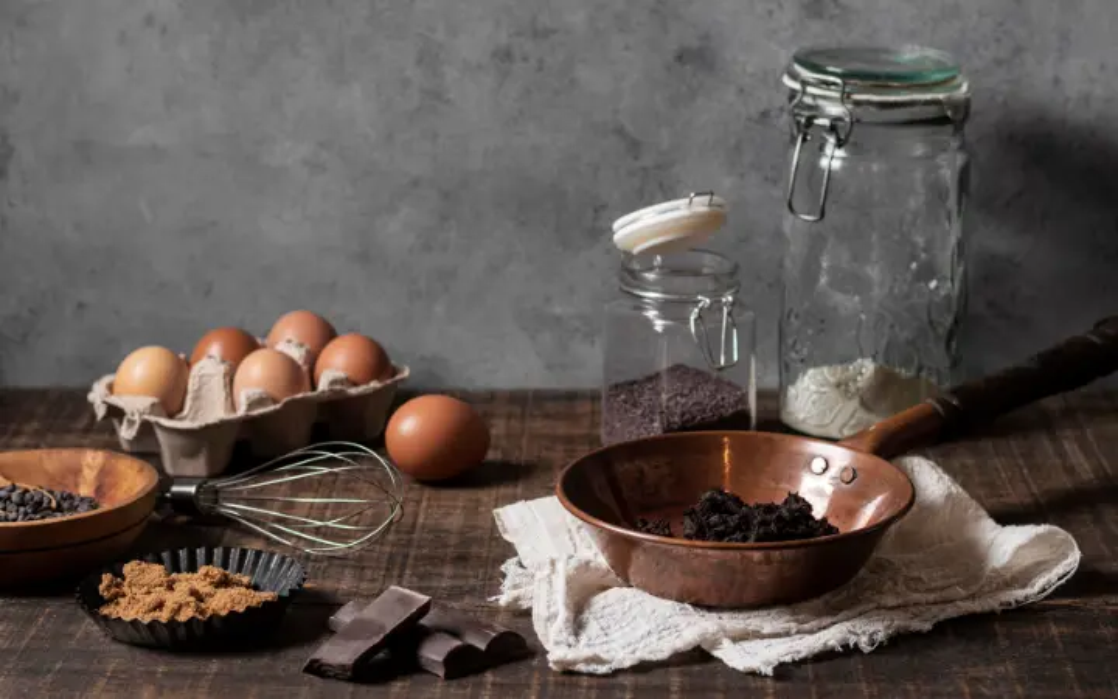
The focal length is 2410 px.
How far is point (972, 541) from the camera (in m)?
1.15
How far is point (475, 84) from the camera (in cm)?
138.8
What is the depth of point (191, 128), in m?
1.40
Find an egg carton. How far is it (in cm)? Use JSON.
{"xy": [244, 415], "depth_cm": 125.7}
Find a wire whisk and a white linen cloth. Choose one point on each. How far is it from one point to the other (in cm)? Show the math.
Wire whisk: pixel (289, 507), depth: about 123.1 cm
White linen cloth: pixel (769, 639), depth: about 105.8 cm
Difference across the image: about 23.5 cm
Depth difference = 123.1 - 105.8 = 17.3 cm
Straight-line distance = sqrt(difference across the image^2 + depth difference^2) = sqrt(23.5^2 + 17.3^2) = 29.2 cm
